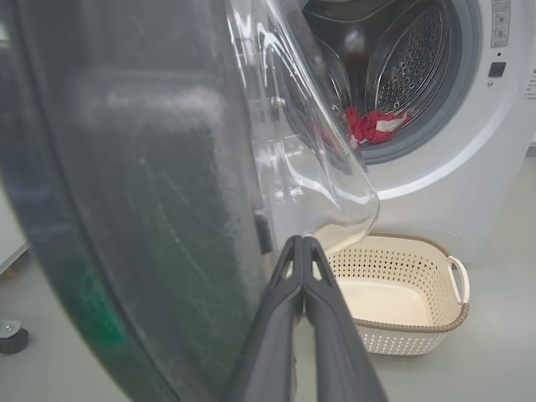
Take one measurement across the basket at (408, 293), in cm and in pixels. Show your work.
Physical size ≈ 23.8 cm
Opposite edges: (383, 234), (432, 349)
Size in pixels = √((432 - 383)² + (349 - 234)²) = 125 px
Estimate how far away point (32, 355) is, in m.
0.565
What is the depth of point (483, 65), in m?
0.405
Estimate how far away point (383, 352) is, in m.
0.477
